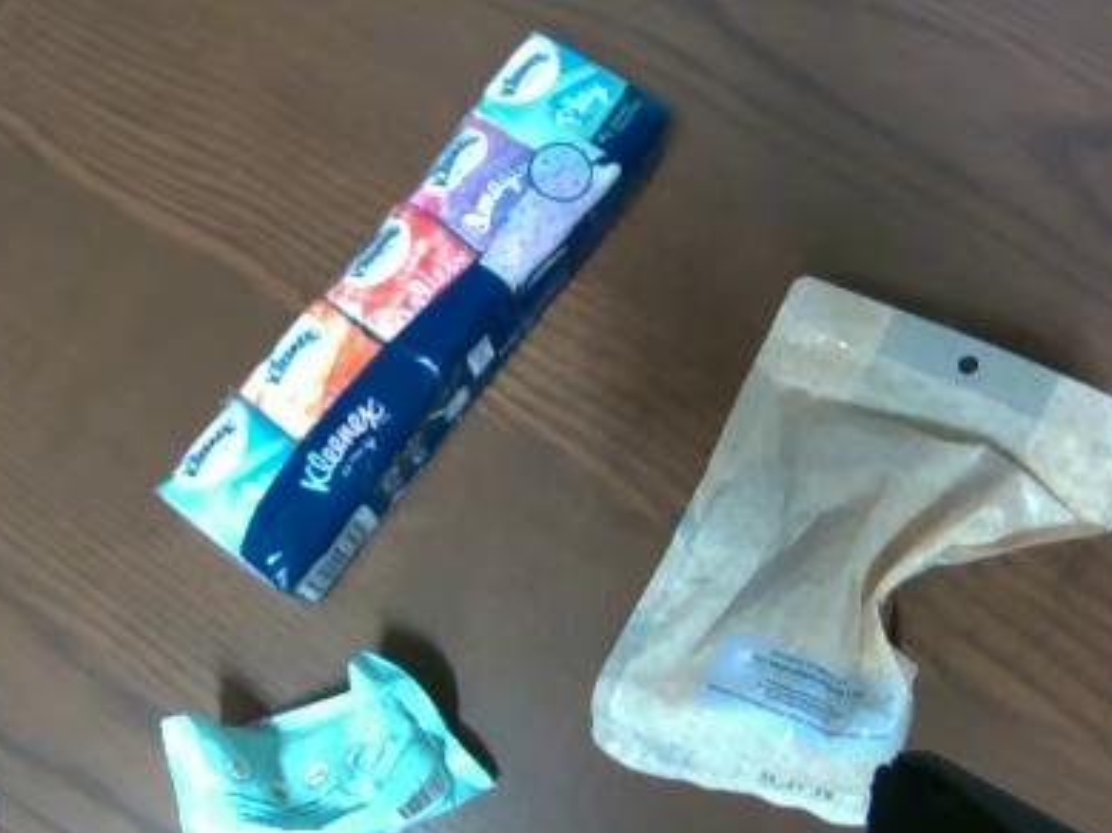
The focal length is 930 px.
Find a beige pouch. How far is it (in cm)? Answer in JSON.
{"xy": [916, 452], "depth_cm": 37.1}
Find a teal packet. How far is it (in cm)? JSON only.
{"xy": [300, 783], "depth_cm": 37.9}
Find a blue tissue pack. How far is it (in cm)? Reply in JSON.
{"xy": [449, 289], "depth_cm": 38.5}
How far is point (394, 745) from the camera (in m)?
0.368
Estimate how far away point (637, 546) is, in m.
0.413
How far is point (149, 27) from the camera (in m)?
0.504
